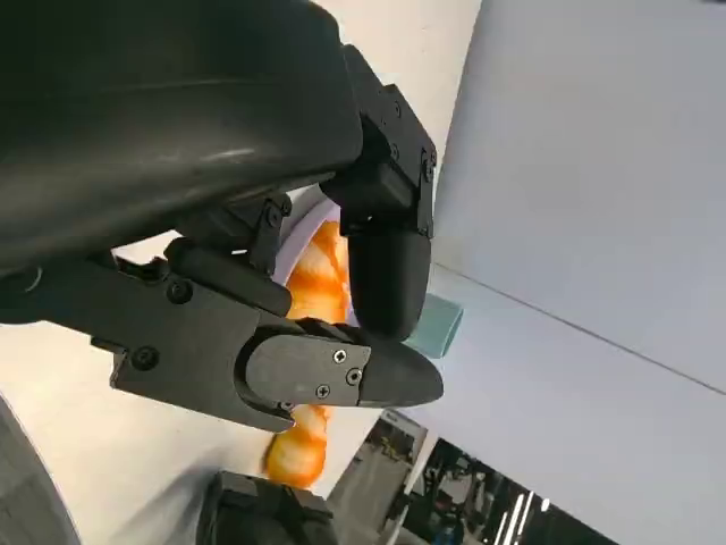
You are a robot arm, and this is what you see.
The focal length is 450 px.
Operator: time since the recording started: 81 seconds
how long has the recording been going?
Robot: it's been going for 81 seconds.
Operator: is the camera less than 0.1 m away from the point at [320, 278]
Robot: No
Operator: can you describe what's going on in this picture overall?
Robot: a dark mechanical gripper reaches in from the left over a pale surface, partly covering a light purple rimmed item with orange and cream lumpy things by it. a plain whitish-grey area fills the right side, and a darker room with bright lights shows at the bottom.
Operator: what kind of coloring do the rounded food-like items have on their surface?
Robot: blotchy orange and pale cream patches
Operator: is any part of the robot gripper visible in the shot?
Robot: yes, the gripper is visible and takes up a lot of the left side.
